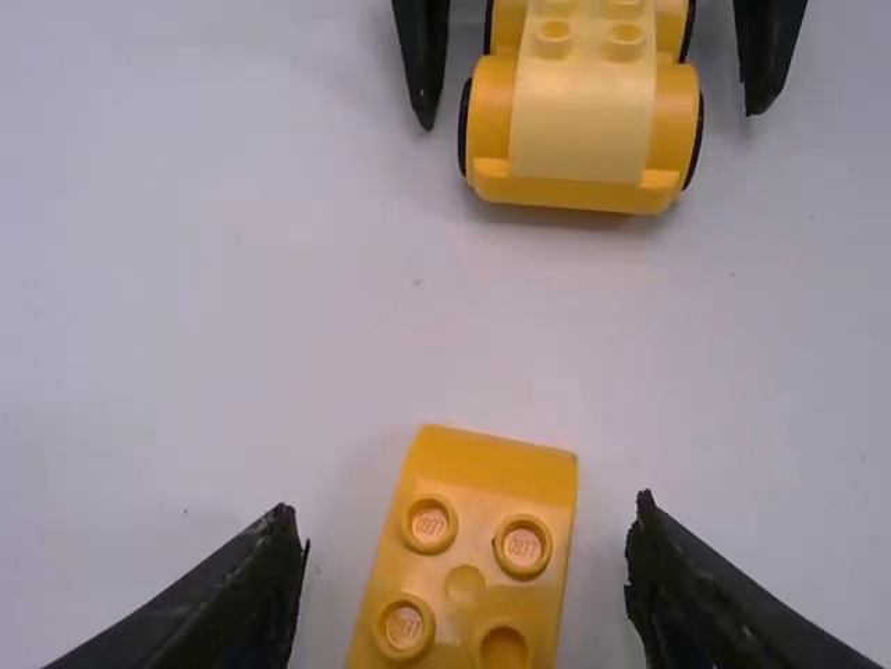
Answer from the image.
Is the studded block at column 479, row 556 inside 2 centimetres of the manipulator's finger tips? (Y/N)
Y
